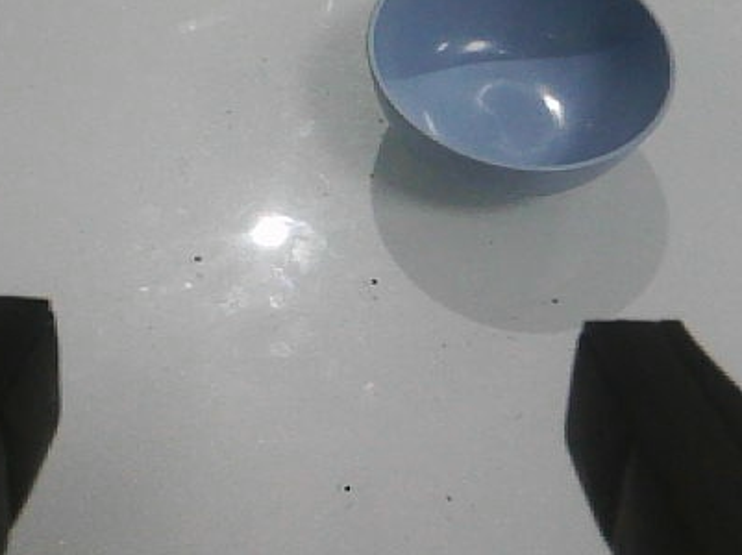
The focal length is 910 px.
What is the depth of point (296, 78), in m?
0.46
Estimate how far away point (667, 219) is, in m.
0.42
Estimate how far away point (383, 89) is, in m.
0.38
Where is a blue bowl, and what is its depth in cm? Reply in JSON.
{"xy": [524, 73], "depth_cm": 45.9}
